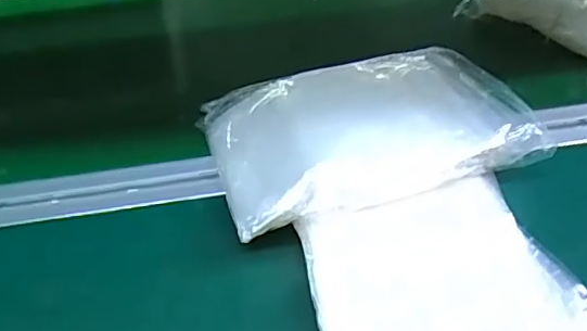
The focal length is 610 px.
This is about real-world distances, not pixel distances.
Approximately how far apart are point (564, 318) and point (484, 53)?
12.07 inches

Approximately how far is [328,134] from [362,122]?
0.02 meters

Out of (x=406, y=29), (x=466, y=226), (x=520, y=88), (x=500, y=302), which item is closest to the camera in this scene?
(x=500, y=302)

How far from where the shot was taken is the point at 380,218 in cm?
36.6

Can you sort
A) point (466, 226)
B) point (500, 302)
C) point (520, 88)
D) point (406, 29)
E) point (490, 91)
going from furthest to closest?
point (406, 29), point (520, 88), point (490, 91), point (466, 226), point (500, 302)

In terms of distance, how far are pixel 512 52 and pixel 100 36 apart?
0.48 m

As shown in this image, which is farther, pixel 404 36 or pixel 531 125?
pixel 404 36

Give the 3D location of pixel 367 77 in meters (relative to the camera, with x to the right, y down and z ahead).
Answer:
(0.050, -0.060, 0.413)

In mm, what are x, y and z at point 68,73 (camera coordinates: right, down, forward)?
(-283, -116, 768)

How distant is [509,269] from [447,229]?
4.2 centimetres

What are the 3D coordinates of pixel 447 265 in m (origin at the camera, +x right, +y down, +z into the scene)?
(0.088, 0.057, 0.347)

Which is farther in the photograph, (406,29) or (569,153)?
(406,29)

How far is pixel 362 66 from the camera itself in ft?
1.41

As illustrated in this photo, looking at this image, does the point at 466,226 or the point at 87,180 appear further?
the point at 87,180

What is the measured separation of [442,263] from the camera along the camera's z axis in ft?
1.14

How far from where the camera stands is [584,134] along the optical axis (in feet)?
1.44

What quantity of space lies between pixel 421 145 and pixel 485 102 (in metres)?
0.06

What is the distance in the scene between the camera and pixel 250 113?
0.41 meters

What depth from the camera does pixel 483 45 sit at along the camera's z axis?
559mm

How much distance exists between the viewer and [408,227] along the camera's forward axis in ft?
1.19

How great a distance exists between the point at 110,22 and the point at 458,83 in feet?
1.56

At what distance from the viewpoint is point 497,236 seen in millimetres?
352

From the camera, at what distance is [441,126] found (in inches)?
14.99
